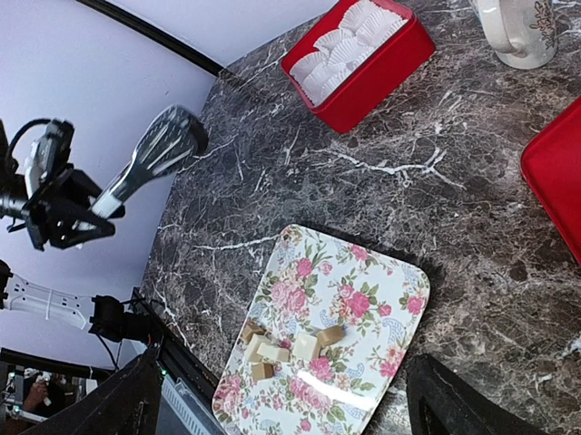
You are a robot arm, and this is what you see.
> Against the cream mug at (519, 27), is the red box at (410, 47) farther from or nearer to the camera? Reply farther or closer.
farther
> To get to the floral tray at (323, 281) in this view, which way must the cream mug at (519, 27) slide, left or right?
left
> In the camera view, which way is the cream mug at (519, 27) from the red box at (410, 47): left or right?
right
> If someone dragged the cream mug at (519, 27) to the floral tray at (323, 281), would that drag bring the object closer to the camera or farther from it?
farther
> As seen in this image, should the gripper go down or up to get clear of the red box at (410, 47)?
down
